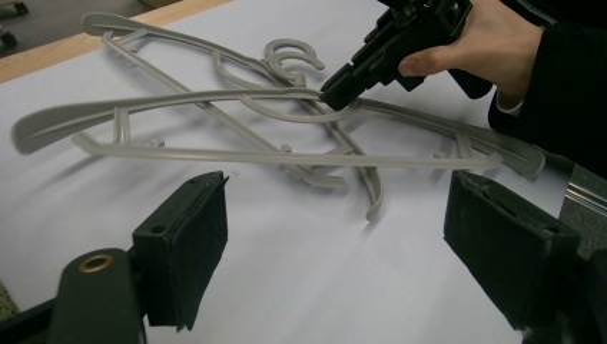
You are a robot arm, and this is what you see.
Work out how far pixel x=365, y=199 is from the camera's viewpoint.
Around 10.1 inches.
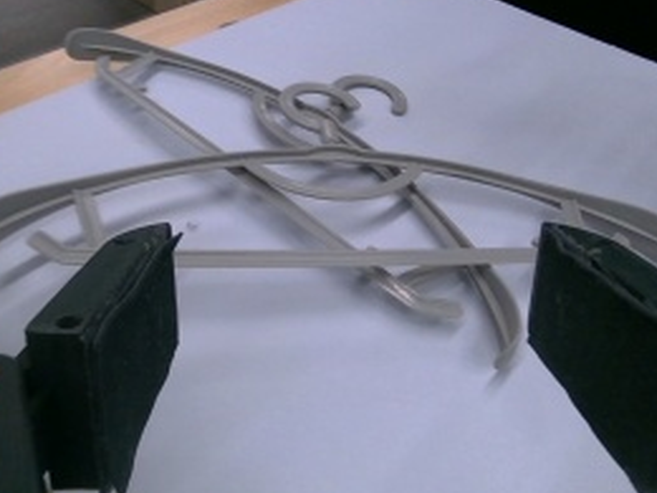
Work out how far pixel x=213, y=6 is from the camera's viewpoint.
Around 22.8 inches.
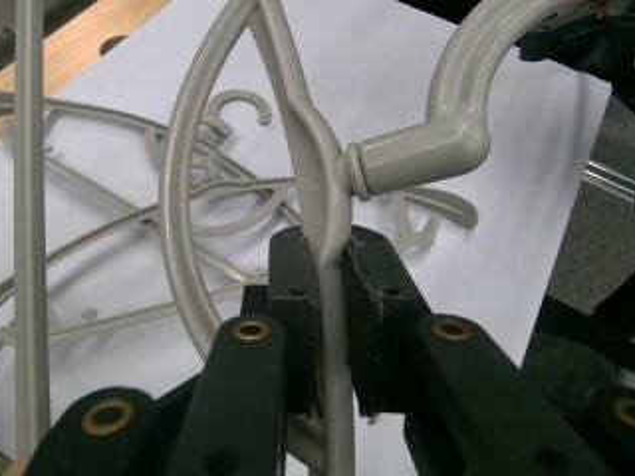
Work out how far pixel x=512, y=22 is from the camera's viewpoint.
Around 3.7 inches.
